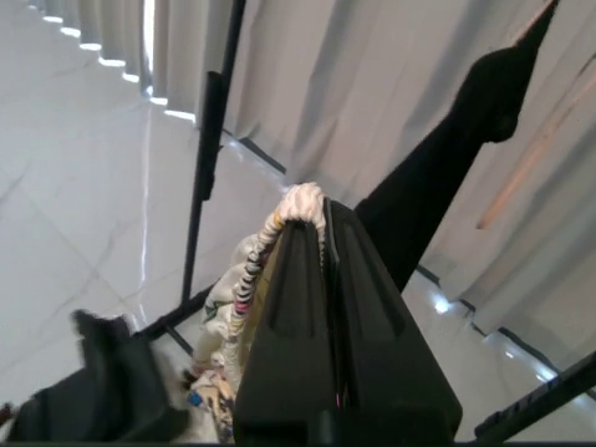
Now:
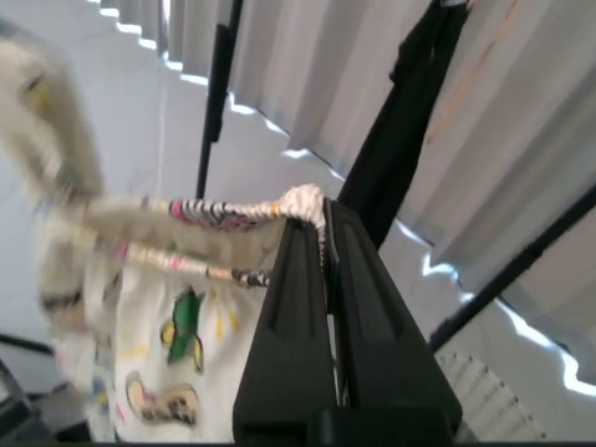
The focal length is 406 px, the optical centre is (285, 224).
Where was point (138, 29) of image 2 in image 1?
[122, 63]
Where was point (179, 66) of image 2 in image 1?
[164, 101]
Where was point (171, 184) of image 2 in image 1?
[160, 233]
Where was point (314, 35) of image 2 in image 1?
[307, 66]
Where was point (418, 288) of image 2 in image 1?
[435, 329]
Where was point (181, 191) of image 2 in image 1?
[171, 240]
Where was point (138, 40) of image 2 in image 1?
[122, 74]
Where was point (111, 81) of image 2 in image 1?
[90, 121]
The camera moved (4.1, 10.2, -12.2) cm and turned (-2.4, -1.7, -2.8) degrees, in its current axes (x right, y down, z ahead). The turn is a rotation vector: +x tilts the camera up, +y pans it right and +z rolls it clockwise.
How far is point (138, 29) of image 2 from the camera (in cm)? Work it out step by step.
Match in image 1: (122, 63)
Lens distortion: small
With the camera's turn undone = (122, 63) rotated by (2.4, 1.7, 2.8) degrees = (142, 37)
Parallax in y = 37 - 29 = 8 px, too small to triangulate
Depth ≈ 224.3 cm
